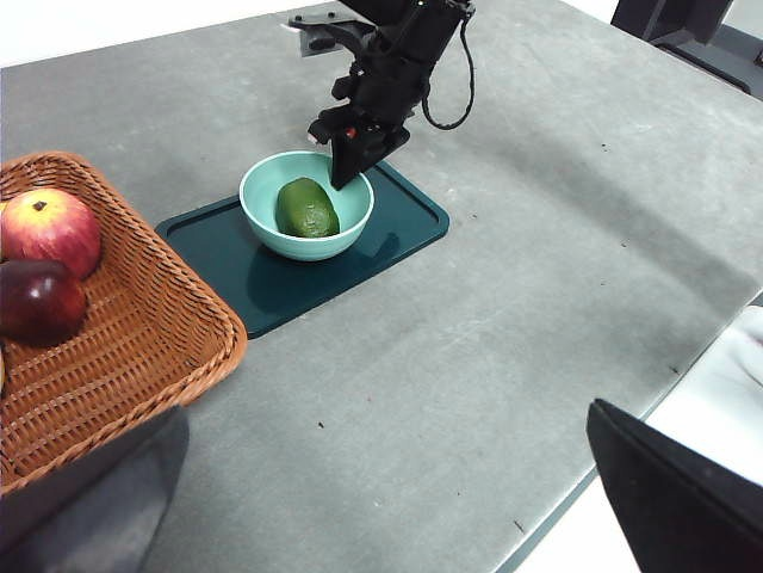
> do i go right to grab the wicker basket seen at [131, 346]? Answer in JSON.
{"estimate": false}
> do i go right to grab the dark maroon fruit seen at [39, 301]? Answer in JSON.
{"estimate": false}
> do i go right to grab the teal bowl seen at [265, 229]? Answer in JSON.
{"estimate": false}
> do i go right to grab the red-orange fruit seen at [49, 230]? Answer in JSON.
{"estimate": false}
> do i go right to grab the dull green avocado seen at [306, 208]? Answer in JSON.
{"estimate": false}
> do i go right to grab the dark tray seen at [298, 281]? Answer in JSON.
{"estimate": false}
